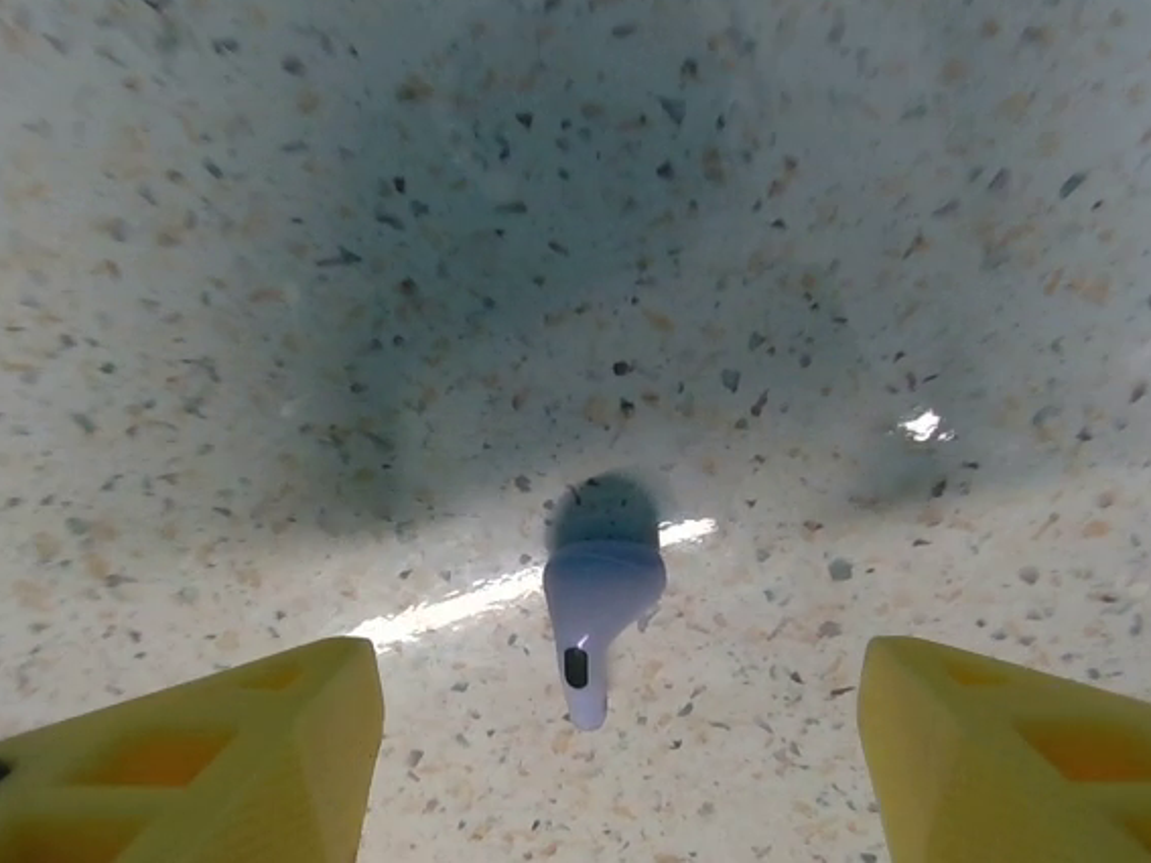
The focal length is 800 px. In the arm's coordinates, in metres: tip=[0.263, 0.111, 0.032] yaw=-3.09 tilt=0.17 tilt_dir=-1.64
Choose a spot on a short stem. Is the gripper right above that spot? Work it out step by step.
Short stem: at (595, 604)
Spot straight below the gripper: (617, 623)
Gap right in the picture: about -0.002 m
Gap up in the picture: about 0.003 m
Picture right, in the arm's axes = (cos(yaw), sin(yaw)) = (cos(-3.09), sin(-3.09)) = (-0.999, -0.052)
Picture up, in the arm's axes = (-sin(yaw), cos(yaw)) = (0.052, -0.999)
Move = gap right * picture right + gap up * picture up = -0.002 * (-0.999, -0.052) + 0.003 * (0.052, -0.999) = (0.002, -0.003) m
New position = tip + move = (0.263, 0.111) + (0.002, -0.003) = (0.265, 0.108) m
Distance to move = sqrt(0.002^2 + (-0.003)^2) = 0.004 m
Lined up (within 0.02 m)? 0.004 < 0.02, so yes
